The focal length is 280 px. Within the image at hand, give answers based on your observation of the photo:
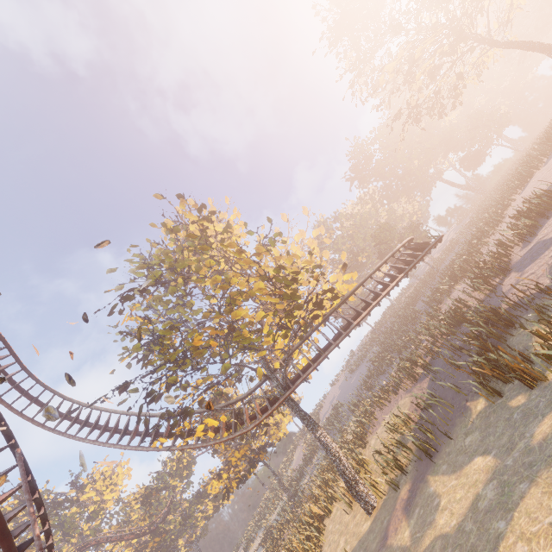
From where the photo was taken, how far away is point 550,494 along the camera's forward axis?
483 centimetres

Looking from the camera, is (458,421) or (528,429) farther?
(458,421)

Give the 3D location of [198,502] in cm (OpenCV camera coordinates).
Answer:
(-1257, 3686, 4494)

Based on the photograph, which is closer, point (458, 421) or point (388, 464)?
point (458, 421)

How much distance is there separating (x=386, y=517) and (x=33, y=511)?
525 inches

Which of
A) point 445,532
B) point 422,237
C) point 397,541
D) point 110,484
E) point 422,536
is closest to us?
point 445,532

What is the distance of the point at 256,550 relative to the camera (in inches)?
1454

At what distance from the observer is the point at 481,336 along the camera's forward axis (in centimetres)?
1338

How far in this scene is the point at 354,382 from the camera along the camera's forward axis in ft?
152

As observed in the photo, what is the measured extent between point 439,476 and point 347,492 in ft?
26.9

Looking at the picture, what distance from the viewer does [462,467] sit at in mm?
8750

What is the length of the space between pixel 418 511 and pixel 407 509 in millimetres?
1038

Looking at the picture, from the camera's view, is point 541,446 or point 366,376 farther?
point 366,376

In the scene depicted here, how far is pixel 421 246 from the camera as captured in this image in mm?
21219

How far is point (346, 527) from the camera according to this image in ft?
48.2

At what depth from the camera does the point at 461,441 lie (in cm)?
995

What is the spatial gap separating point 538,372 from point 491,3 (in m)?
39.5

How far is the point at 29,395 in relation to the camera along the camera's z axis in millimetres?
20891

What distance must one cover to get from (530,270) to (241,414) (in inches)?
733

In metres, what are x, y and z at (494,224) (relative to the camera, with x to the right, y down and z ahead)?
(22.03, -5.17, 27.81)

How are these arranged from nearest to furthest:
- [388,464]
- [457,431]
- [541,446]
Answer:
[541,446], [457,431], [388,464]

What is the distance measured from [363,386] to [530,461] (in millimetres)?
31492

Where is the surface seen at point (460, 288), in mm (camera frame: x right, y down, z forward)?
(16690, 1134, 25016)
